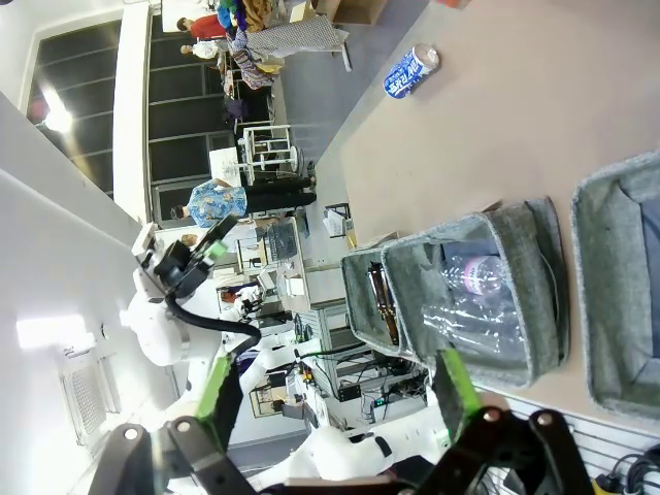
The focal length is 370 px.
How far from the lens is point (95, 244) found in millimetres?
3393

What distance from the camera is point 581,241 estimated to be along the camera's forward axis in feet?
0.938

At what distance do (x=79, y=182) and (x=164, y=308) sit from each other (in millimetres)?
3299

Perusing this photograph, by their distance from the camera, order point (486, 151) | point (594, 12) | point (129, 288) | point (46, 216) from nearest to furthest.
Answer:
point (594, 12), point (486, 151), point (46, 216), point (129, 288)

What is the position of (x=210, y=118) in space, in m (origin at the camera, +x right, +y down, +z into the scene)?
(-2.227, -2.556, 6.388)

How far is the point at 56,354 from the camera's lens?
216.6cm

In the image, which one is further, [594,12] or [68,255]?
[68,255]

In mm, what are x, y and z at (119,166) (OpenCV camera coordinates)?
(-3580, -1495, 5482)

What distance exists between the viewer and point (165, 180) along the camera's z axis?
607.9cm

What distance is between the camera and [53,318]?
2.246 metres

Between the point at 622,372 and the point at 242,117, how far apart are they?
662.3cm

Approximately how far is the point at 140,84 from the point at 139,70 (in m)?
0.309

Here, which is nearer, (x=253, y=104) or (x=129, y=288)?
(x=129, y=288)

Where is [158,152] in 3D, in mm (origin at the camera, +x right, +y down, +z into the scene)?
(-3102, -1853, 6048)

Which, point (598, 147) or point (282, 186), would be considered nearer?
point (598, 147)

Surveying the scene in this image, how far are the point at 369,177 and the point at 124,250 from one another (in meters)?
4.514

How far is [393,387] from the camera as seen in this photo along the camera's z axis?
2.518 meters

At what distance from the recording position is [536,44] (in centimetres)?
35.0

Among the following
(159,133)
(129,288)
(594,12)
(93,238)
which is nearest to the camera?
(594,12)

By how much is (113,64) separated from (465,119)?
736.2cm

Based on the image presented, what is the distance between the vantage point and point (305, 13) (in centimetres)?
268.6

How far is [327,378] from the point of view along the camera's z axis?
2481mm

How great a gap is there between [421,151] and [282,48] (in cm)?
208.0
